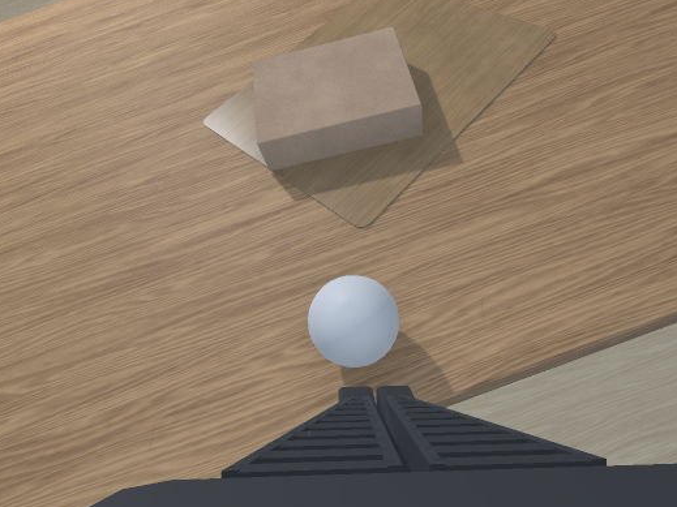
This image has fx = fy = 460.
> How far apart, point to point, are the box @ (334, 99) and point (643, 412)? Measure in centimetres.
94.0 centimetres
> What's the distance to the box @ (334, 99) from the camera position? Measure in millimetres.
441 millimetres
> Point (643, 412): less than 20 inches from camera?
No
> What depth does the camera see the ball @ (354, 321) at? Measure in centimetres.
29.5 centimetres
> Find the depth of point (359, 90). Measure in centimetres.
44.1 centimetres
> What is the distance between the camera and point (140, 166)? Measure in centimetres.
50.5 centimetres
